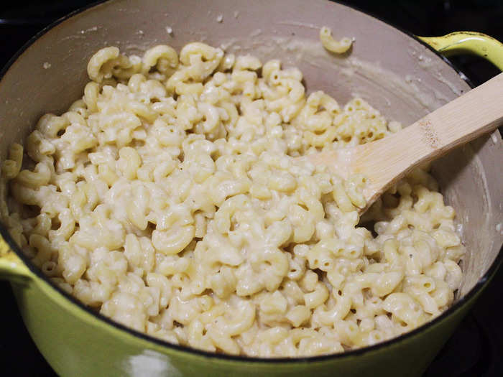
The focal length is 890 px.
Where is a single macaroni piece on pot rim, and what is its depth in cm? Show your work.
Location: (333, 42)
Edge pixels: (320, 34), (348, 49)
Apparent span = sqrt((348 - 320)^2 + (49 - 34)^2) = 32 px
True span ≈ 2.2 cm
Distance = focal length * true span / apparent span = 890 * 2.2 / 32 = 61.2 cm
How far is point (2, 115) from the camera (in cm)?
51.8
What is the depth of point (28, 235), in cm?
52.2
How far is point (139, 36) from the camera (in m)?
0.59
